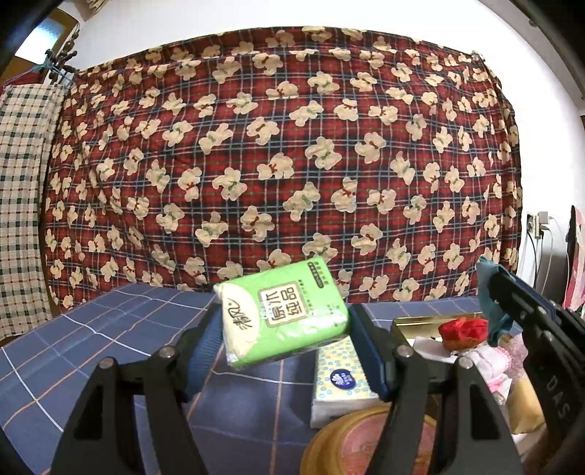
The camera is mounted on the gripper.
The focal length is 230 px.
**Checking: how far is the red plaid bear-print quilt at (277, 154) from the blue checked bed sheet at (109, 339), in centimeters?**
47.7

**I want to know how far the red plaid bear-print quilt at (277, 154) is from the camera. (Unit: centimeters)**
44.4

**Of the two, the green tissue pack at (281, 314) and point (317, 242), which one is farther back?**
point (317, 242)

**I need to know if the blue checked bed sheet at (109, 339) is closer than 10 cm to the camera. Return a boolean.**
false

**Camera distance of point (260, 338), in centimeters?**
10.3

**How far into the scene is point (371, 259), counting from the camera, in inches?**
19.5

